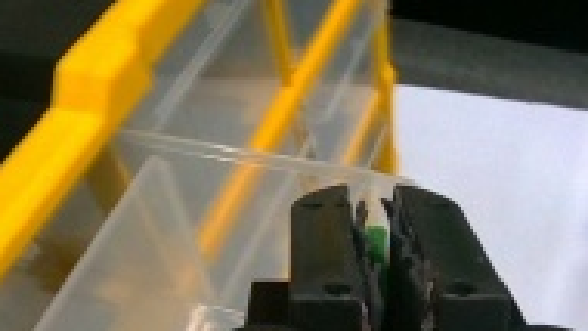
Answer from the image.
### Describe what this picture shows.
A black gripper with something green between its jaws is in front of clear plastic compartments with a yellow frame, and a white surface lies to the right.

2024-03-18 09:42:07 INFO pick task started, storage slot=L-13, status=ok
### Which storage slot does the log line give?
The log line gives storage slot L-13.

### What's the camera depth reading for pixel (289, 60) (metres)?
The camera is 0.322m from pixel (289, 60).

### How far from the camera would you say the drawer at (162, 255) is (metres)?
Around 0.207m.

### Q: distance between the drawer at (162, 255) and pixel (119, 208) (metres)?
0.032m

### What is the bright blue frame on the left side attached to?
The frame is yellow, not blue, and it is around clear plastic compartments.

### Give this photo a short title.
Gripper beside yellow-framed clear compartments

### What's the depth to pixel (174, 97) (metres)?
Roughly 0.218m.

